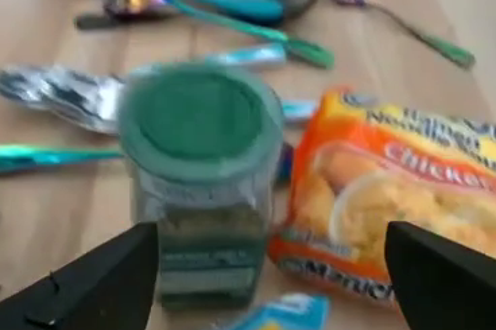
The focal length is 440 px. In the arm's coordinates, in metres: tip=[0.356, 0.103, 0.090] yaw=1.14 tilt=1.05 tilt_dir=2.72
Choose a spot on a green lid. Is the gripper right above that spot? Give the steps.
Green lid: at (200, 175)
Going straight down, the gripper lands at: (261, 316)
Error right in the picture ≈ -0.018 m
Error up in the picture ≈ 0.010 m
Picture right, in the arm's axes = (cos(yaw), sin(yaw)) = (cos(1.14), sin(1.14)) = (0.418, 0.909)
Picture up, in the arm's axes = (-sin(yaw), cos(yaw)) = (-0.909, 0.418)
Move = error right × picture right + error up × picture up = -0.018 × (0.418, 0.909) + 0.010 × (-0.909, 0.418) = (-0.017, -0.012) m
Goal = tip + move = (0.356, 0.103) + (-0.017, -0.012) = (0.339, 0.091) m
Distance to move = √((-0.017)² + (-0.012)²) = 0.021 m
Lined up (within 0.02 m)? 0.021 ≥ 0.02, so no
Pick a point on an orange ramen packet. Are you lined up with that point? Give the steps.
Orange ramen packet: at (456, 202)
Going straight down, the gripper lands at: (261, 316)
Error right in the picture ≈ 0.076 m
Error up in the picture ≈ 0.039 m
Picture right, in the arm's axes = (cos(yaw), sin(yaw)) = (cos(1.14), sin(1.14)) = (0.418, 0.909)
Picture up, in the arm's axes = (-sin(yaw), cos(yaw)) = (-0.909, 0.418)
Move = error right × picture right + error up × picture up = 0.076 × (0.418, 0.909) + 0.039 × (-0.909, 0.418) = (-0.004, 0.085) m
Goal = tip + move = (0.356, 0.103) + (-0.004, 0.085) = (0.352, 0.188) m
Distance to move = √((-0.004)² + 0.085²) = 0.085 m
Lined up (within 0.02 m)? 0.085 ≥ 0.02, so no
